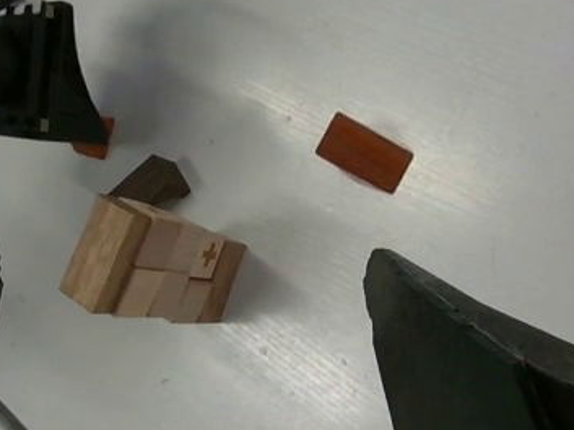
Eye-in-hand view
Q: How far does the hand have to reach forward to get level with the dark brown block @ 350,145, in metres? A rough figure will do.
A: 0.19 metres
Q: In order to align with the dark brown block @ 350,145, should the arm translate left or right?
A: right
